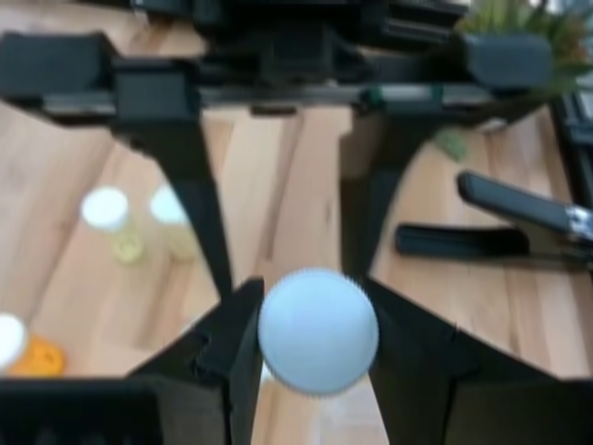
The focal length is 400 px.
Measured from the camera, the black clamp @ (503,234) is 295 mm away.
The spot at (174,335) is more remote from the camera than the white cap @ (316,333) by 171 mm.
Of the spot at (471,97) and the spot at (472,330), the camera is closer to the spot at (471,97).
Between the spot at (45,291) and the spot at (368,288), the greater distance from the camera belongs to the spot at (45,291).
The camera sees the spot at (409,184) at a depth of 335 mm.
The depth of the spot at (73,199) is 297 mm.
